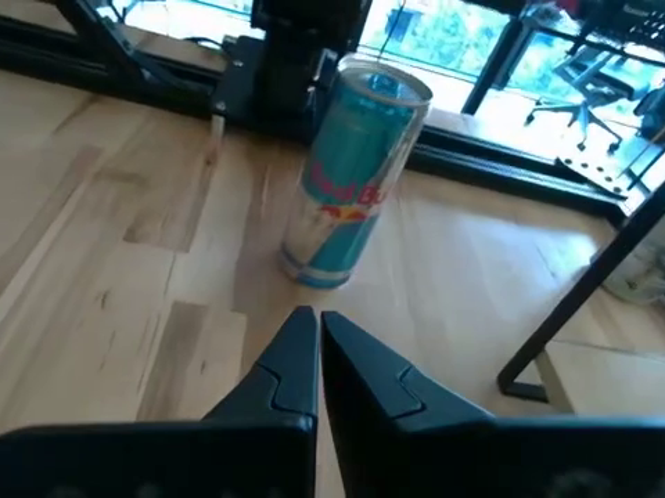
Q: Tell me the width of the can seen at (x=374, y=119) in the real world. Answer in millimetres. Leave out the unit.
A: 50
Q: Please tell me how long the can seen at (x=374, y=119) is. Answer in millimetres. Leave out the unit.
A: 137
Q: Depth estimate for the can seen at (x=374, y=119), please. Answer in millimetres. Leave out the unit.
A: 220
